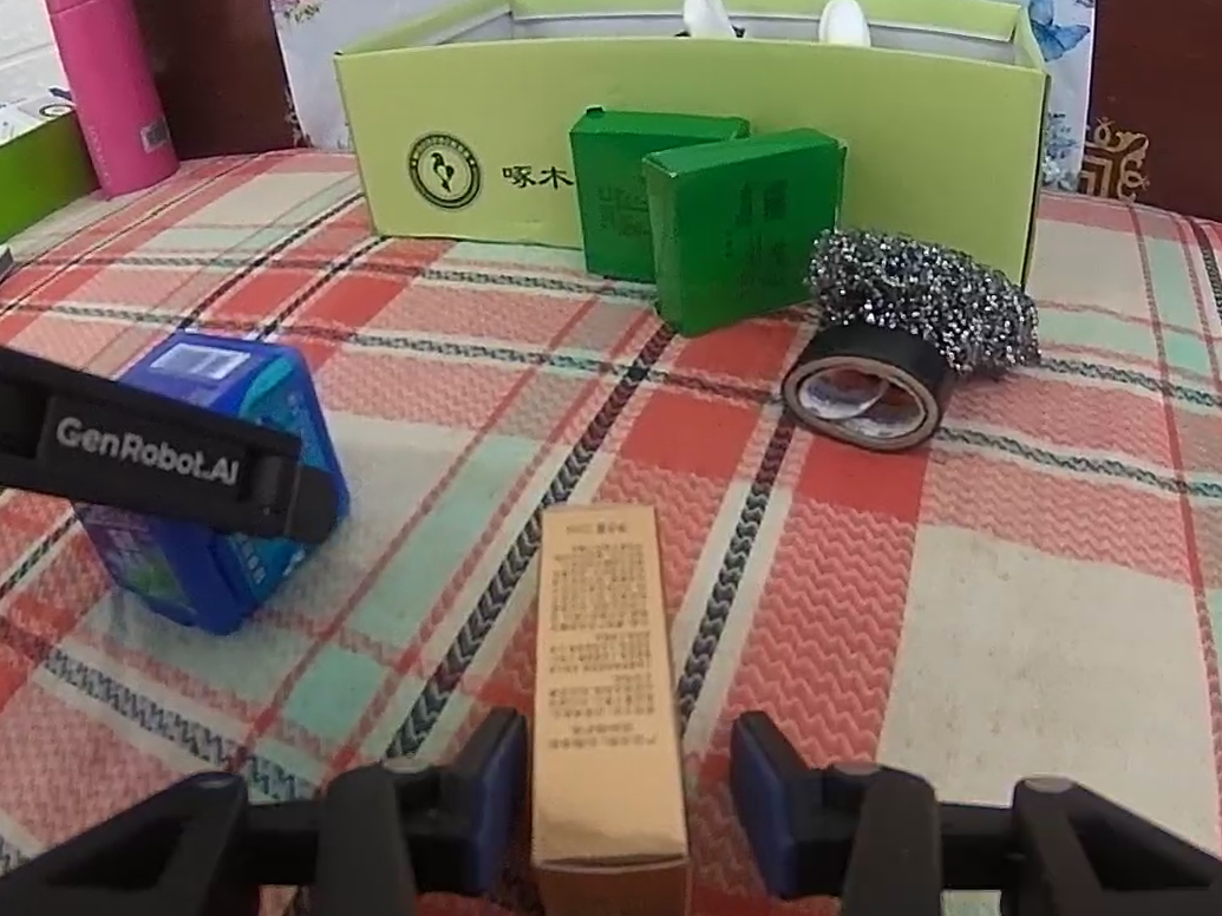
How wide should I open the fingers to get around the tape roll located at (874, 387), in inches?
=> Roughly 1.7 in.
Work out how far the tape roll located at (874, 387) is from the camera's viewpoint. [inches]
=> 9.5 in.
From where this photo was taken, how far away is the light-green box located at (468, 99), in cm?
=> 31.2 cm, roughly.
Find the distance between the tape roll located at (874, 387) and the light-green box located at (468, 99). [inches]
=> Around 7.7 in.
